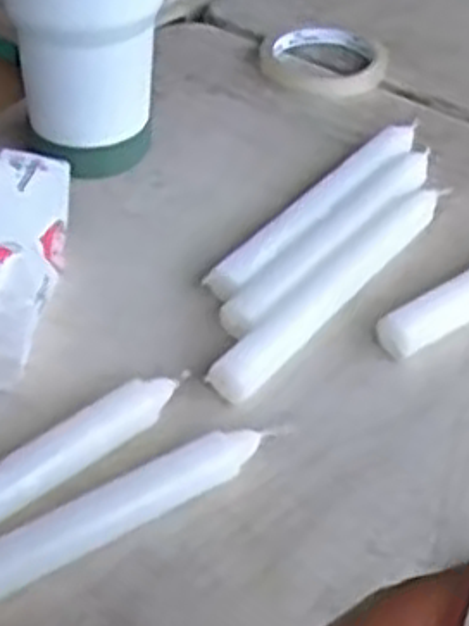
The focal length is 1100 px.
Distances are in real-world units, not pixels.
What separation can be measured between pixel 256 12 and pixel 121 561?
1.823 ft

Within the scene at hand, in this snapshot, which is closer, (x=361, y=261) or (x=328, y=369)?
(x=328, y=369)

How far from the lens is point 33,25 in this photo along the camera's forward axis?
613 millimetres

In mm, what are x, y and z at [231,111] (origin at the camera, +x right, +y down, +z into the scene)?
(-1, -141, 762)

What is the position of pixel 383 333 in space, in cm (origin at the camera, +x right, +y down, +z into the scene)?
(7.6, 1.0, 57.6)

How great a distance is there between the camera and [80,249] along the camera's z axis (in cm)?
61.5

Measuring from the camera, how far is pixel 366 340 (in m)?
0.58

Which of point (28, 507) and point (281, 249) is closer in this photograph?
point (28, 507)

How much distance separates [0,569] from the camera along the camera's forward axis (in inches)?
18.01

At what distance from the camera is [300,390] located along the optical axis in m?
0.55

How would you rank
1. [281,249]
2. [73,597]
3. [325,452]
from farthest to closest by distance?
1. [281,249]
2. [325,452]
3. [73,597]

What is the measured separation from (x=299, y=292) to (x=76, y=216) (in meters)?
0.14

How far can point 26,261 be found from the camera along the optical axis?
0.53 metres

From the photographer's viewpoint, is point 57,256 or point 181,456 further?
point 57,256

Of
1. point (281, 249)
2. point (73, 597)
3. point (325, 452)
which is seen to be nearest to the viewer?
point (73, 597)

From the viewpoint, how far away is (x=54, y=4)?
1.993ft

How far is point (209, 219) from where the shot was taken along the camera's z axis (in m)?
0.67

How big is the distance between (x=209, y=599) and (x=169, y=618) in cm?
1.9

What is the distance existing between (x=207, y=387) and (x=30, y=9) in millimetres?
241

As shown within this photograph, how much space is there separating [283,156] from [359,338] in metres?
0.19

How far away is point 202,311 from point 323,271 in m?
0.07

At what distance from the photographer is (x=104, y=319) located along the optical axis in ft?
1.89

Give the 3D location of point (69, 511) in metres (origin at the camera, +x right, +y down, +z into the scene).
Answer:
(-0.071, 0.084, 0.478)
